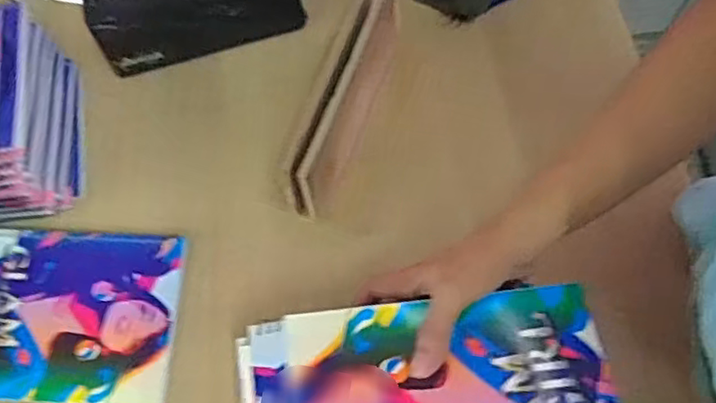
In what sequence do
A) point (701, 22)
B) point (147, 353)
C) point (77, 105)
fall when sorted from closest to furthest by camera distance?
point (701, 22) → point (147, 353) → point (77, 105)

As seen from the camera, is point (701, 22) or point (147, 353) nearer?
point (701, 22)

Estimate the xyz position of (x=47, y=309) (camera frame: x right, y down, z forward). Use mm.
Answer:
(-273, 95, 542)

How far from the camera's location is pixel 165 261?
1.825 feet

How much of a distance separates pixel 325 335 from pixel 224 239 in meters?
0.177

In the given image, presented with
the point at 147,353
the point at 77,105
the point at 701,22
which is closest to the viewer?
the point at 701,22

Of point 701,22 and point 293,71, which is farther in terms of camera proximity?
point 293,71

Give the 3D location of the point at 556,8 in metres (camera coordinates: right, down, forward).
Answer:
(0.207, -0.204, 0.681)

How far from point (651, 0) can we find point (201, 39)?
1.051m

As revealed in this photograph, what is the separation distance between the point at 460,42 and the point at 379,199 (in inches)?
7.70

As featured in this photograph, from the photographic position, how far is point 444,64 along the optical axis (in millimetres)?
651

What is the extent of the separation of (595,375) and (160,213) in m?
0.378

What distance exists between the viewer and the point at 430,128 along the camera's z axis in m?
0.627

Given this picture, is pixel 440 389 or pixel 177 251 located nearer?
pixel 440 389

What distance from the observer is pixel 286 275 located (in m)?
0.564

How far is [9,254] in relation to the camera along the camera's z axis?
1.843 feet

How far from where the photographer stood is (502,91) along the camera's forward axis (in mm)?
652

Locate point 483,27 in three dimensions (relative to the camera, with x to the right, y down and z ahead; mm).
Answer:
(129, -182, 669)

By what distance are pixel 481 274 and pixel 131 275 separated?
1.022 ft

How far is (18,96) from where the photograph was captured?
52.3cm

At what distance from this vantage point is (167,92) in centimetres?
63.0

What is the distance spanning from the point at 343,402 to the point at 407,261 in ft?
0.646

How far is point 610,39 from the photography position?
67.2 cm
